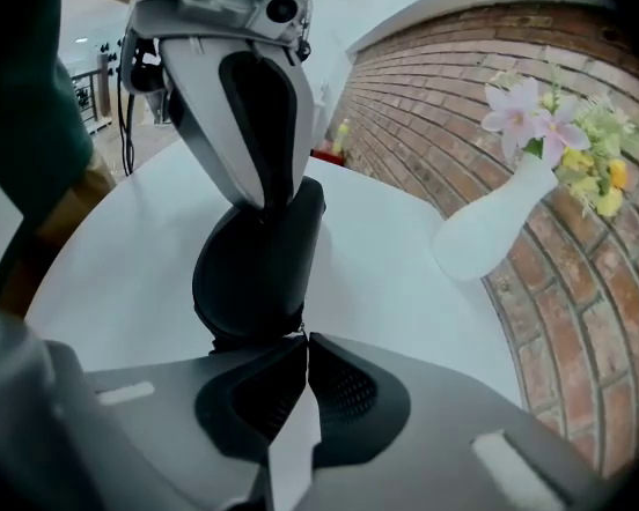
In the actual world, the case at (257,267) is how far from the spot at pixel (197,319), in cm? Around 6.2 cm, point to point.
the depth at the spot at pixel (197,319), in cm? It's roughly 10.0 cm from the lens.
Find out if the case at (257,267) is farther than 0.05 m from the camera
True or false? true
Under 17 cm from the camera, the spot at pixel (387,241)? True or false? false
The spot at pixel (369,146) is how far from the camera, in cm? I'd say 84.6 cm.
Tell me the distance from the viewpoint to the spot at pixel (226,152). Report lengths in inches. Estimated at 2.6 in.
